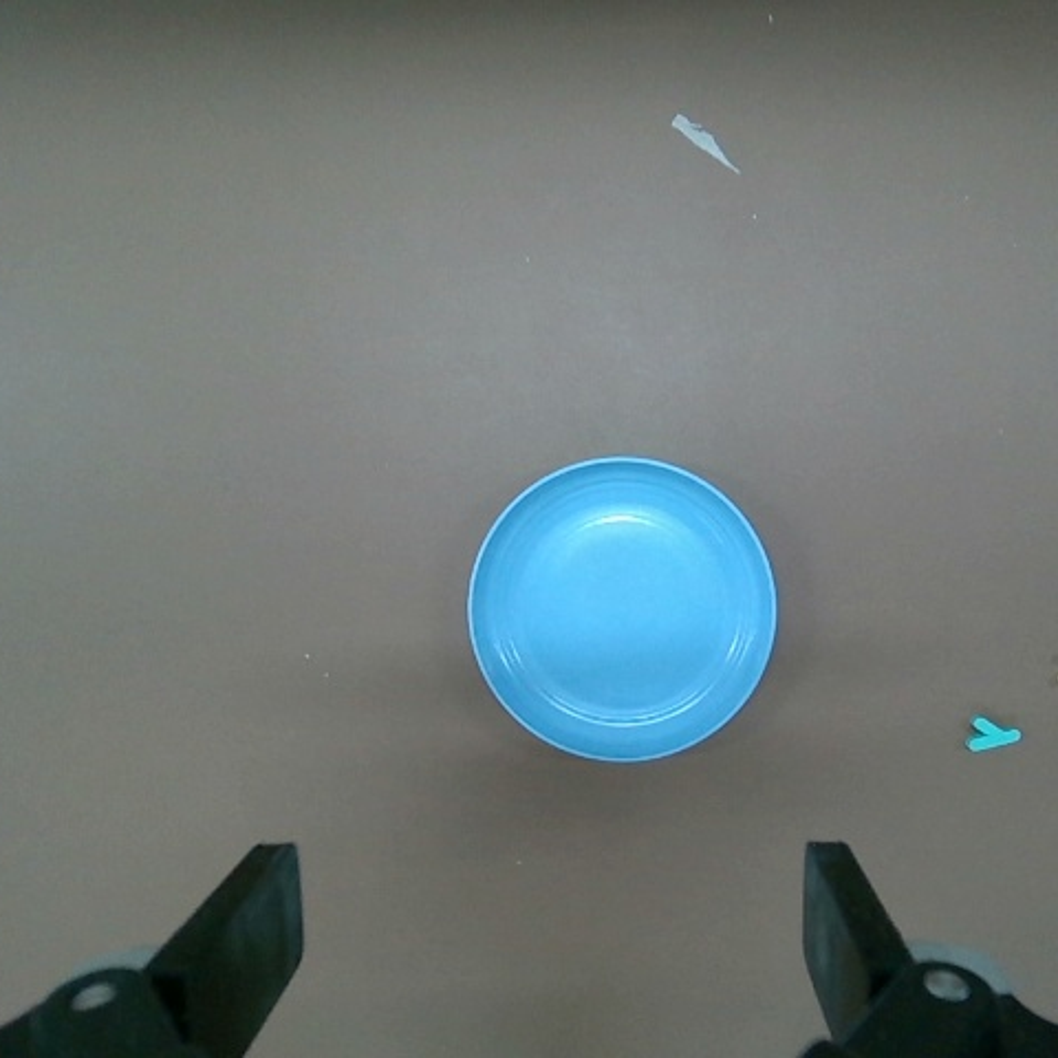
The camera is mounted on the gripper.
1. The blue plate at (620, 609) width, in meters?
0.197 meters
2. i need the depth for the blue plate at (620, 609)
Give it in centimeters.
56.5 centimeters
